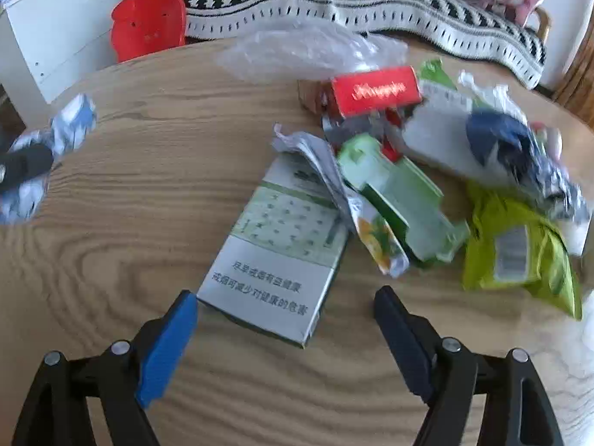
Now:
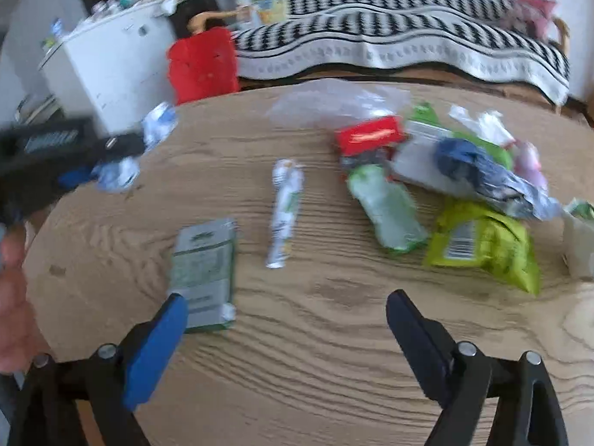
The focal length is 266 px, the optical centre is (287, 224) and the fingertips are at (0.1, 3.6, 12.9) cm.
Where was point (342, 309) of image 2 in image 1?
[343, 354]
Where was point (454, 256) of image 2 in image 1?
[506, 277]
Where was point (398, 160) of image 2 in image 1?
[408, 130]
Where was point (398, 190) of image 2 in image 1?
[413, 172]
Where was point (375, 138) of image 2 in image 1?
[384, 95]
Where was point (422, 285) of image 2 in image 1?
[440, 305]
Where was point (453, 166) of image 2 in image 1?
[492, 147]
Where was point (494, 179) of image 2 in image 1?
[541, 171]
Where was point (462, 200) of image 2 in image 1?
[497, 194]
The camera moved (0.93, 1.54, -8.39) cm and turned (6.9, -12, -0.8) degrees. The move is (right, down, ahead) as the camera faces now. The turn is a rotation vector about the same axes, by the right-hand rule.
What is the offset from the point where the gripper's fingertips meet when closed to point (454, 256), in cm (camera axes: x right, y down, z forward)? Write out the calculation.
In image 1: (506, 277)
Lens distortion: too large to triangulate
Estimated depth ≈ 15.2 cm
Right of the camera ≈ 11.3 cm
Down from the camera ≈ 2.2 cm
Offset = (right, down, depth) - fingertips = (11.3, 2.2, 15.2) - (0.1, 3.6, 12.9) = (11.2, -1.4, 2.3) cm
Between the fingers? no
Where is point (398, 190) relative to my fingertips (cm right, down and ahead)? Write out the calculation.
In image 1: (413, 172)
Lens distortion: significant, but it mostly cancels in the depth
Without the rotation = (413, 172) rotated by (-6.9, 12, 0.8) degrees = (488, 202)
Disparity in x = 488 - 398 = 90 px
Pixels from centre = 488 - 287 = 201 px
Depth = (focal length · move right - pixels from centre · move ahead) / disparity = (266 · 0.93 - 201 · (-8.39)) / 90 = (247.38 - (-1686.39)) / 90 = 1933.77 / 90 = 21.5 cm
Right of the camera ≈ 9.7 cm
Down from the camera ≈ -3.0 cm
Offset = (right, down, depth) - fingertips = (9.7, -3.0, 21.5) - (0.1, 3.6, 12.9) = (9.6, -6.6, 8.6) cm
Between the fingers? no
